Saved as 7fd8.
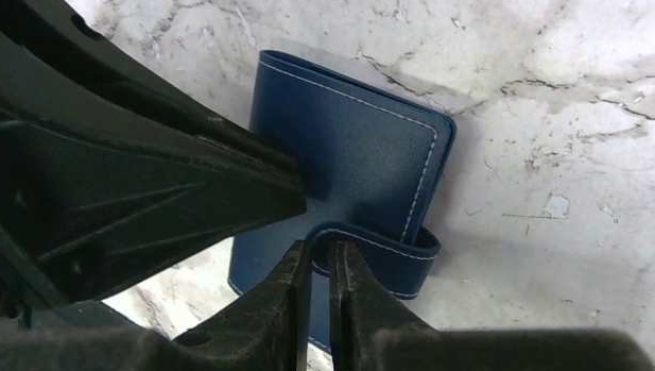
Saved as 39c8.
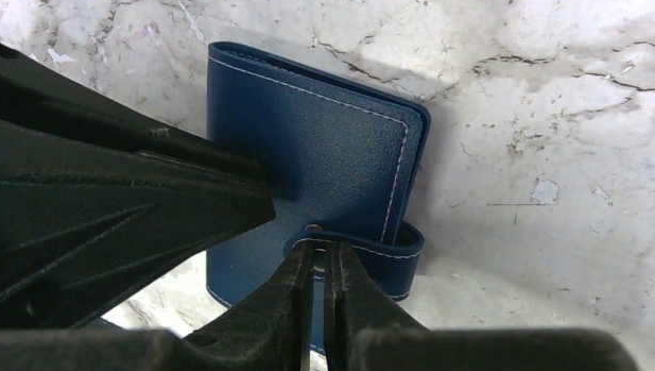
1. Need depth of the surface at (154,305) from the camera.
10.5 inches, roughly.
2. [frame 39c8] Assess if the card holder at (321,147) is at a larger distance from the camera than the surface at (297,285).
Yes
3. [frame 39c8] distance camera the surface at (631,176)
Estimated at 4.5 inches.
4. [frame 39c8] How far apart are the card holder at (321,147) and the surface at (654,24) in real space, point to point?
Somewhere around 3.5 inches.
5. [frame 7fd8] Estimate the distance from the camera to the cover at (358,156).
About 6.0 inches.
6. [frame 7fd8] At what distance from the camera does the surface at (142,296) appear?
Roughly 11.4 inches.
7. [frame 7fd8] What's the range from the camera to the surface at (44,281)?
Looks like 5.1 inches.
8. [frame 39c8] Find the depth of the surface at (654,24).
It's 3.9 inches away.
